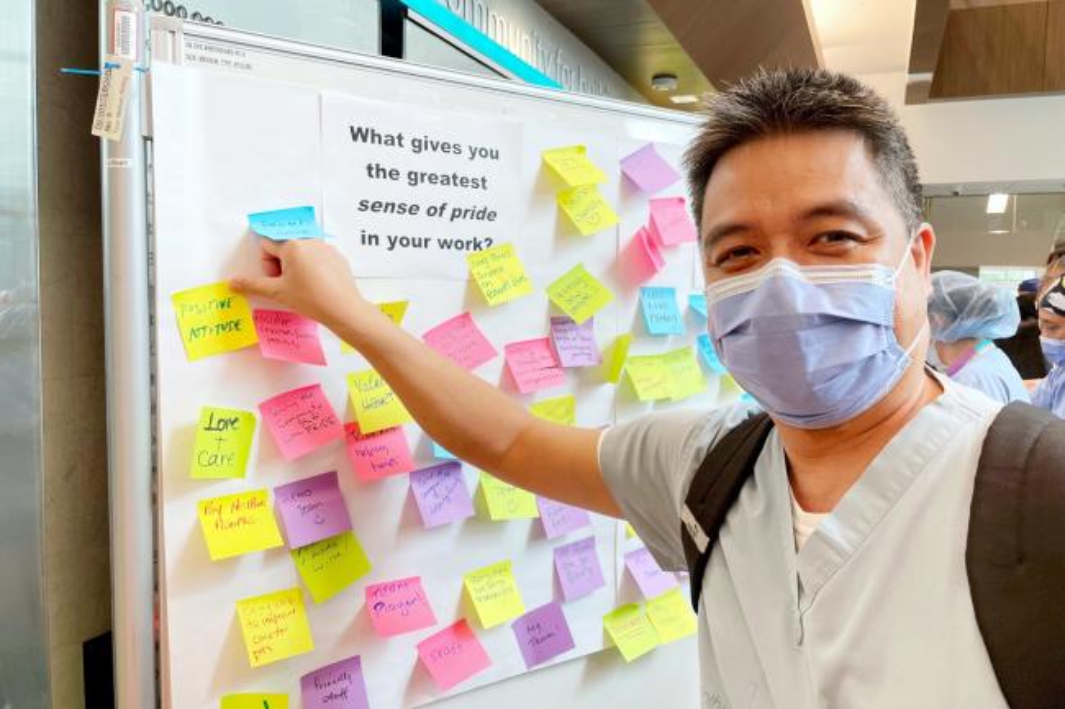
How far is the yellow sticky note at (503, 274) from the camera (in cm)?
114.6
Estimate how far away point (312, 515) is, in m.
1.00
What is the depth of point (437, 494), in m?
1.11
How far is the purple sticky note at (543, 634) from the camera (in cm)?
121.8
